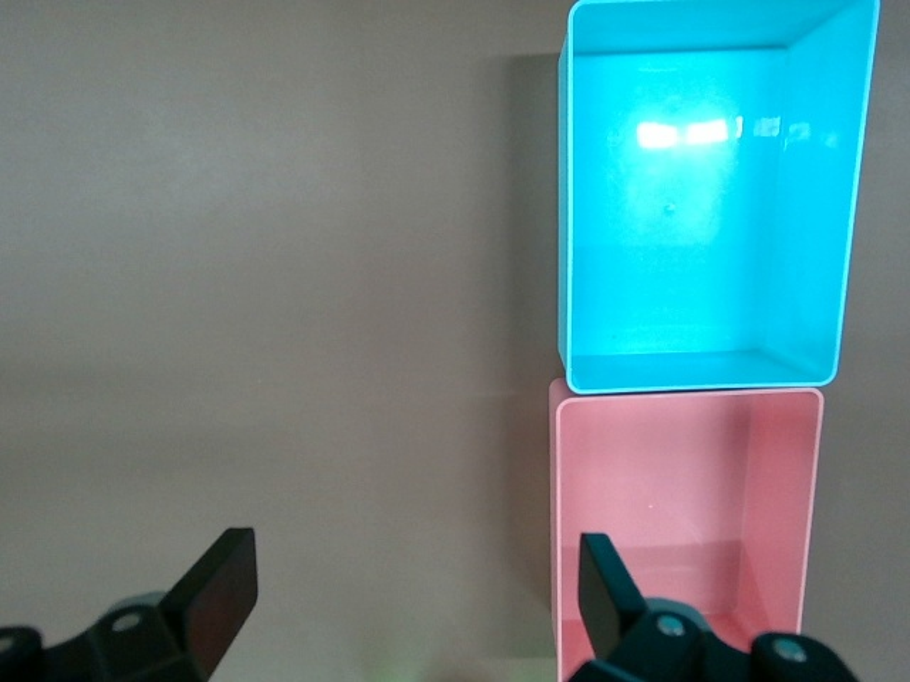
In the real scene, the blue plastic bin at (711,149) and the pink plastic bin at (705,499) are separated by 14.8 inches, point to point.
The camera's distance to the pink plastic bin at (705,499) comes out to 24.2 inches.
